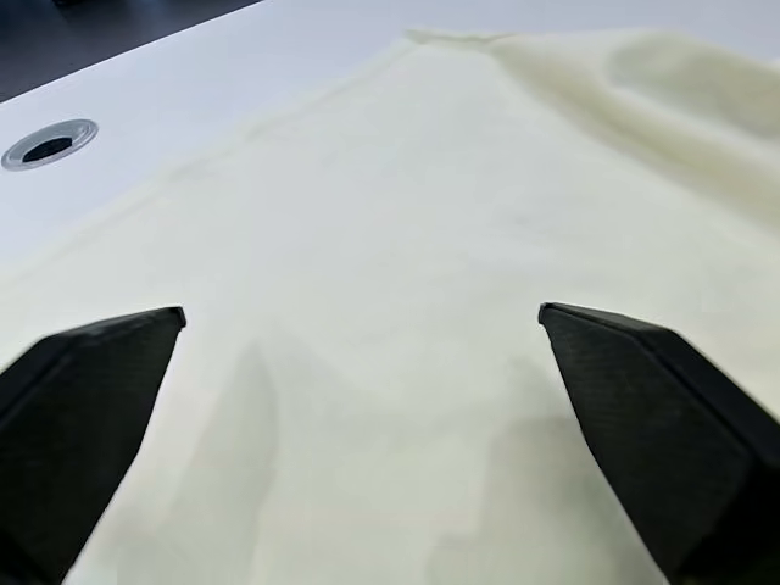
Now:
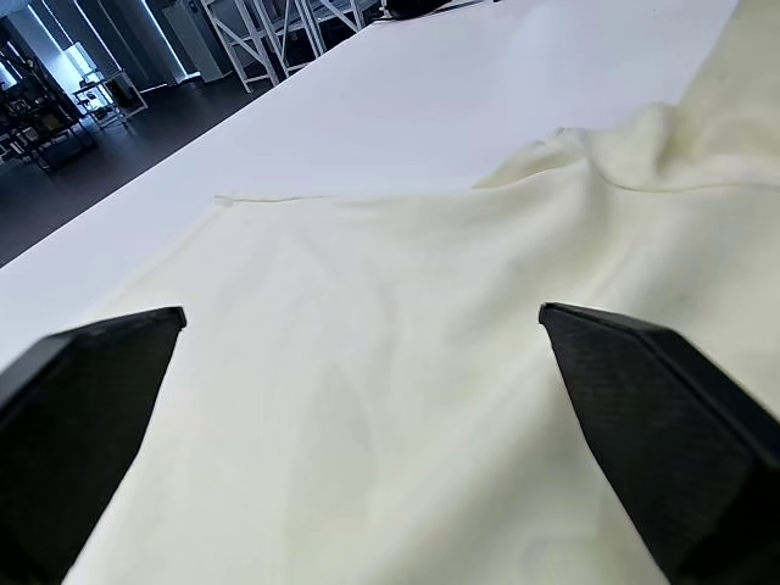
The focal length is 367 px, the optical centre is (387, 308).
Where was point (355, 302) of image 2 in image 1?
[580, 142]
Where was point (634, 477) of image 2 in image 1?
on the gripper
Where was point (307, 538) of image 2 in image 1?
[591, 297]
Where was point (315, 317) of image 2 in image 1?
[537, 147]
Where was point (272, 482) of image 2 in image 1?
[536, 258]
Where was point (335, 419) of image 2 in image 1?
[588, 226]
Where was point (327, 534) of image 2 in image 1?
[611, 297]
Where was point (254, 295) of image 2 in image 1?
[457, 119]
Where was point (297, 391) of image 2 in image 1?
[539, 200]
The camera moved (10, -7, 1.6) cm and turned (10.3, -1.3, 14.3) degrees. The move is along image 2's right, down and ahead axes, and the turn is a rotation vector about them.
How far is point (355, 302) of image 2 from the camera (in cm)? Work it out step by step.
In image 1: (580, 142)
Lens distortion: small
With the camera's turn undone = (580, 142) rotated by (-10.3, 1.3, -14.3) degrees = (540, 175)
Shift in x = 540 - 355 = 185 px
Pixels from centre = 540 - 387 = 153 px
Depth = (focal length · move right - pixels from centre · move ahead) / shift = (367 · 10 - 153 · 1.6) / 185 = (3670 - 244.8) / 185 = 3425.2 / 185 = 18.5 cm
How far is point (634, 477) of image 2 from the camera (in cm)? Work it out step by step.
In image 1: it moves with the camera, so can't triangulate
Depth ≈ 6.5 cm
